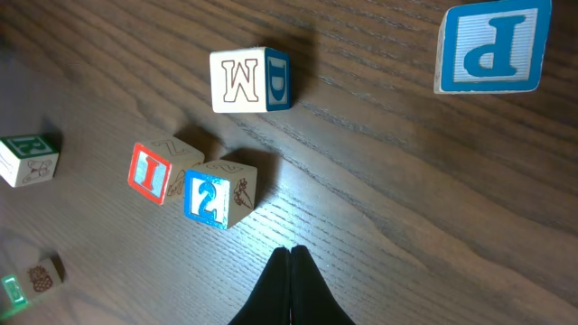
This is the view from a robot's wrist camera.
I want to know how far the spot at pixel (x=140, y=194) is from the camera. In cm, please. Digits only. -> 22.3
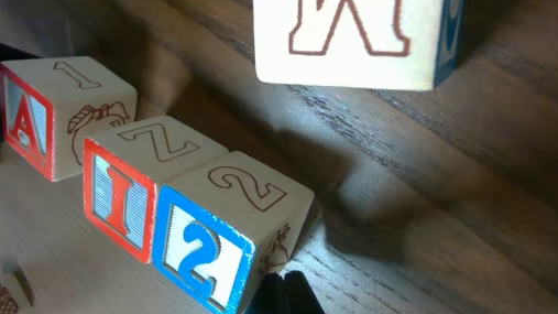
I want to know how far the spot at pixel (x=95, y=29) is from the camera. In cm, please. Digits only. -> 12.8
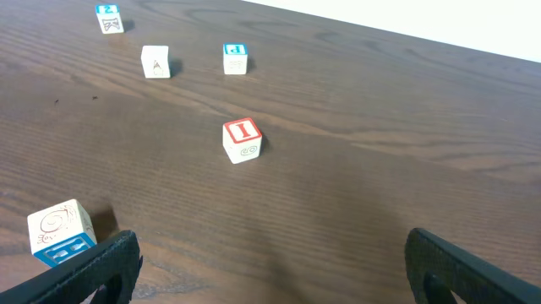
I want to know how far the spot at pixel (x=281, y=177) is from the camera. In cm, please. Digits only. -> 27.4
